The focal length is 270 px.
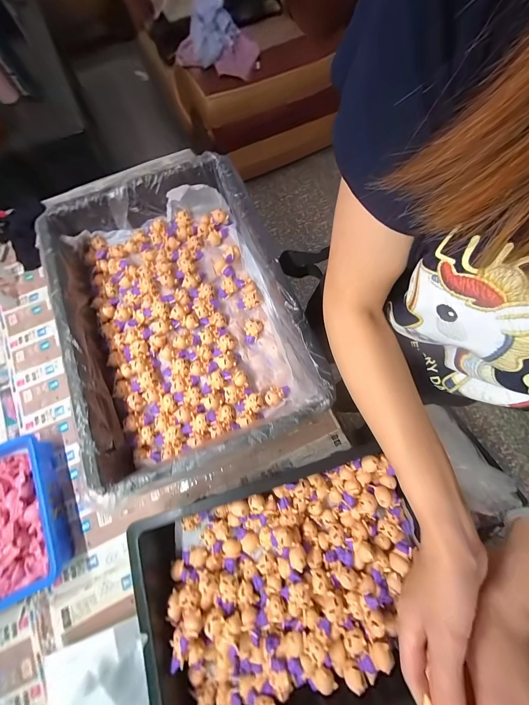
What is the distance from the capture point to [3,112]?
114.3 centimetres

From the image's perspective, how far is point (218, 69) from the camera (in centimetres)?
111.3

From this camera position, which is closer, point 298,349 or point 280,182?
point 298,349

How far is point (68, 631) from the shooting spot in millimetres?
450

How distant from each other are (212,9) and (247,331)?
1.399m

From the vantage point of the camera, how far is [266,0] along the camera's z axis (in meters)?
1.196

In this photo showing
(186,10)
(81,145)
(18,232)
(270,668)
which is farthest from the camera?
(186,10)

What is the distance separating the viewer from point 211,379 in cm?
44.8

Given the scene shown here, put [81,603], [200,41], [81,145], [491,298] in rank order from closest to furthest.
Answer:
[491,298], [81,603], [200,41], [81,145]

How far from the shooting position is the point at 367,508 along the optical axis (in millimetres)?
422

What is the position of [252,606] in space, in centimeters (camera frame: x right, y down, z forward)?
(-1.8, 38.6, 40.2)

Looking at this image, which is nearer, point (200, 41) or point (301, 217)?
point (200, 41)

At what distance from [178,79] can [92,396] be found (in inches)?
55.87

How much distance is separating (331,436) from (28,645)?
0.615 metres

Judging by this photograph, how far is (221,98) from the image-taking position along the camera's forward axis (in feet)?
3.771

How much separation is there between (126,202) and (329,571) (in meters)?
0.729

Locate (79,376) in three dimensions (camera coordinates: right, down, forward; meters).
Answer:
(-0.273, 0.036, 0.392)

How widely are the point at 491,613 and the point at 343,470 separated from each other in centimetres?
24.8

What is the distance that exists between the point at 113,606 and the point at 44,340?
54.1 centimetres

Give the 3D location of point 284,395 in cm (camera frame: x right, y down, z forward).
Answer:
(3.5, 7.3, 44.7)

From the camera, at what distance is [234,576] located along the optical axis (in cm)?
41.8

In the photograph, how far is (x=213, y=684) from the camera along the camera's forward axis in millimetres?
400

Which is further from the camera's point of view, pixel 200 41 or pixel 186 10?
pixel 186 10
